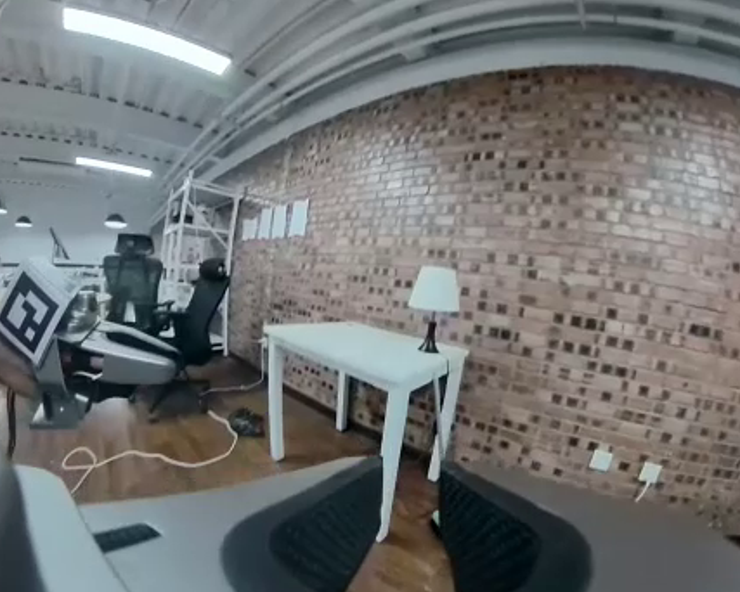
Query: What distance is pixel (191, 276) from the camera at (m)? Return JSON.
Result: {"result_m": 3.15}
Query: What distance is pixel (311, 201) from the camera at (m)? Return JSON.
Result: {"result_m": 1.93}
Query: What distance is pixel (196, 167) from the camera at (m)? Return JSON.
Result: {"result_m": 3.35}
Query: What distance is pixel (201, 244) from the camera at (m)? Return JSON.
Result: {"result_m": 3.17}
